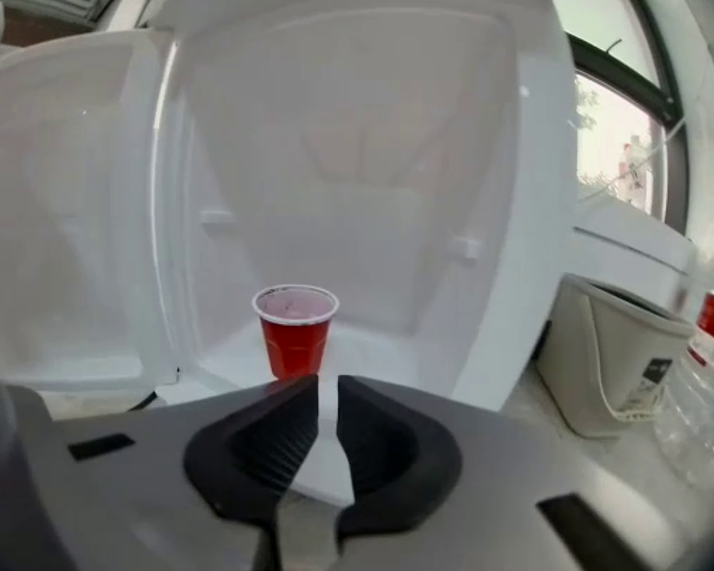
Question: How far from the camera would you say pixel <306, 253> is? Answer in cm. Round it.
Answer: about 27 cm

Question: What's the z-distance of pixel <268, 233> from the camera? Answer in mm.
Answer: about 264 mm

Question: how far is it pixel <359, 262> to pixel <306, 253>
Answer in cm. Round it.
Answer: about 7 cm

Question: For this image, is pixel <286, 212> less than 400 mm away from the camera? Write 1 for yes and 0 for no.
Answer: 1

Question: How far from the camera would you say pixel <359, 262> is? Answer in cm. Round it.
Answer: about 27 cm

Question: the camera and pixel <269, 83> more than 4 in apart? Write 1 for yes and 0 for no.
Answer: 1

